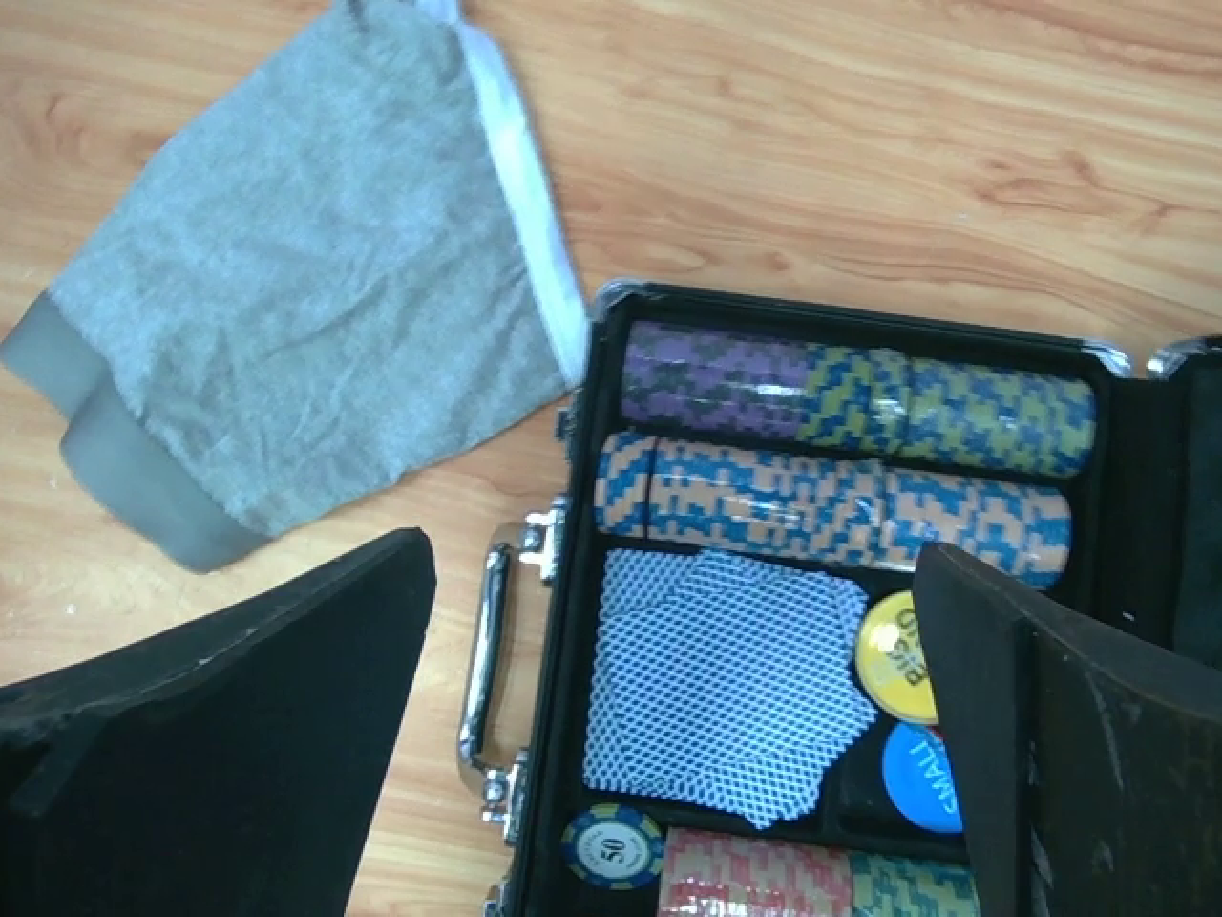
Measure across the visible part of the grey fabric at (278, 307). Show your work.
Real size ~ 19.5 cm
Opposite edges: (65, 445), (495, 168)
Apparent size = sqrt((495 - 65)**2 + (445 - 168)**2) = 511 px
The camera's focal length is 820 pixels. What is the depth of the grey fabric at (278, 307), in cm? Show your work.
Distance = focal length * real size / apparent size = 820 * 19.5 / 511 = 31.3 cm
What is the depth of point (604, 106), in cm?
36.0
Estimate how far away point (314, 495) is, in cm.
32.8
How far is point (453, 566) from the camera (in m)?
0.341
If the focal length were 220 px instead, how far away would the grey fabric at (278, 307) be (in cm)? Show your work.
Distance = focal length * real size / apparent size = 220 * 19.5 / 511 = 8.4 cm
